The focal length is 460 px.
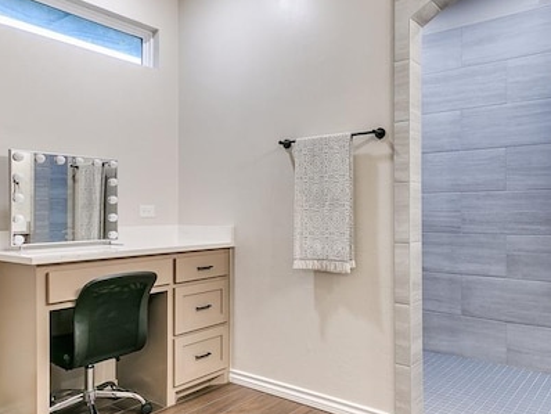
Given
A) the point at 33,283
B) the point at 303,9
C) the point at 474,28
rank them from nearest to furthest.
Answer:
the point at 33,283
the point at 303,9
the point at 474,28

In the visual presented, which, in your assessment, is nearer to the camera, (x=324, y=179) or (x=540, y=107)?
(x=324, y=179)

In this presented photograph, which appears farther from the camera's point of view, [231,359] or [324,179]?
[231,359]

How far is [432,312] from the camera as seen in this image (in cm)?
348

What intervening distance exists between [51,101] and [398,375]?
2440mm

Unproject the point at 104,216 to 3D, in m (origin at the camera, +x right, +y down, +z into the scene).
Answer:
(-1.03, 0.06, 2.94)

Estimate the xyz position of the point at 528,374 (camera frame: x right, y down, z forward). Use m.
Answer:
(1.67, 1.11, 2.92)

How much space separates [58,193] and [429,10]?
222 cm

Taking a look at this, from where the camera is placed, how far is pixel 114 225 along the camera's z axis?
2.98 m

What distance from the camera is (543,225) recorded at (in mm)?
2922

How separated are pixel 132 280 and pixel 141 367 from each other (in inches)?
28.7

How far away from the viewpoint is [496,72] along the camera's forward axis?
124 inches

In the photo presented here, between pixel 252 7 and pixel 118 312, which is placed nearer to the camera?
pixel 118 312

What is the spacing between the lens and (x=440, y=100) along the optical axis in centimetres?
343

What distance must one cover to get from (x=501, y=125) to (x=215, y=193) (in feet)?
6.70

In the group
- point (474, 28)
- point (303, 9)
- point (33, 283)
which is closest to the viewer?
point (33, 283)

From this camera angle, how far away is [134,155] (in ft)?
10.5

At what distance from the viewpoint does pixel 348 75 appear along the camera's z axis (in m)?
2.48

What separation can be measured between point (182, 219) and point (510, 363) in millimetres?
2517

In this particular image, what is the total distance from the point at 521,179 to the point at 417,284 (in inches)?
53.8

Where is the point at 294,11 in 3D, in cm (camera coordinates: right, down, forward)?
(12, -115, 274)

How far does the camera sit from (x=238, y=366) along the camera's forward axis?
9.84ft

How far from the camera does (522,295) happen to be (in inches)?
119
